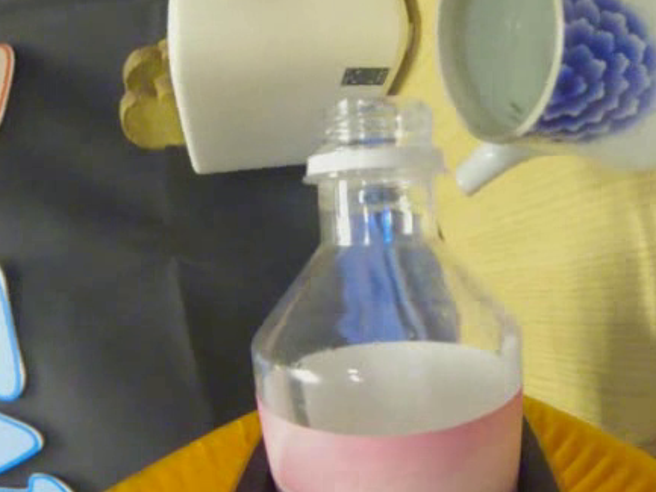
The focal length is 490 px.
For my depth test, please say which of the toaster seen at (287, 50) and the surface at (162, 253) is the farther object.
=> surface at (162, 253)
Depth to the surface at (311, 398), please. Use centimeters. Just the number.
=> 9.2
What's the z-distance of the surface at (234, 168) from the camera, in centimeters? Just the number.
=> 40.8
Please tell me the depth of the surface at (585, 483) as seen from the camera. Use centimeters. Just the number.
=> 8.5
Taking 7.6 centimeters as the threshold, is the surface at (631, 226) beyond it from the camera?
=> Yep
